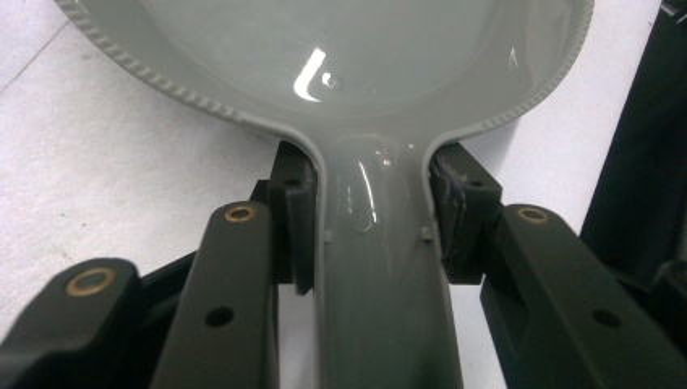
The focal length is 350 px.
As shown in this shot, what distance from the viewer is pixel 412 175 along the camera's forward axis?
0.320 ft

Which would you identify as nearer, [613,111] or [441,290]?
[441,290]

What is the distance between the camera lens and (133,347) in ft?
0.200

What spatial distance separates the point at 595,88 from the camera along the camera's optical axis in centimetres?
16.0

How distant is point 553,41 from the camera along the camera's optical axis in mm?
125

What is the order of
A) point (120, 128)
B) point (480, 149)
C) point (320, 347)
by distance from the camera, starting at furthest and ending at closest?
point (480, 149) > point (120, 128) > point (320, 347)

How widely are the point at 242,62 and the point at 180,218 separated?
0.054 meters

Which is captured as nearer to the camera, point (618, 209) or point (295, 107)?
point (295, 107)

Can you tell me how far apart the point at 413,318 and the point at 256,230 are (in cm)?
4.3

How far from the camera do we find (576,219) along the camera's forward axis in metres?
0.142

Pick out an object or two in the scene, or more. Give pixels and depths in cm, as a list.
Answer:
- dustpan (381, 98): 12.2 cm

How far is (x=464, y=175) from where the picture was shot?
87 millimetres

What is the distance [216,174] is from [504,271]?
8.6 cm

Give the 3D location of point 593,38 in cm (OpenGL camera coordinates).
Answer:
(12.0, 7.4, -16.6)

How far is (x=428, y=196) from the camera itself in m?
0.094

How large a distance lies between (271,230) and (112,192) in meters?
0.061

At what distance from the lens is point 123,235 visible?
102 mm

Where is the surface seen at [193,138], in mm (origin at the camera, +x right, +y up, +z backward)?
(-47, 18, -112)
